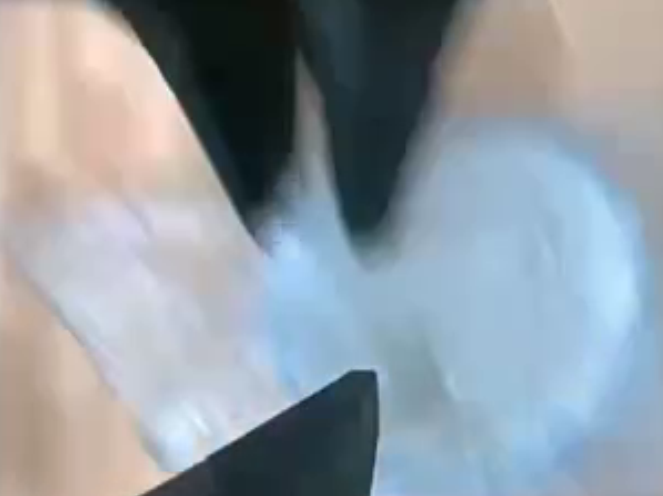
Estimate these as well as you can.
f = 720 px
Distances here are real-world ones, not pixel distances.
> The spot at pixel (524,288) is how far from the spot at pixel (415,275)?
4 cm
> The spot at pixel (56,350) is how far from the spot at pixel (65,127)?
10 cm
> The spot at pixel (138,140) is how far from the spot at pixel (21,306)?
8 cm
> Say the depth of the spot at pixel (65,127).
35 cm
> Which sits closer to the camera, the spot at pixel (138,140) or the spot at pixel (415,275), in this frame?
the spot at pixel (415,275)
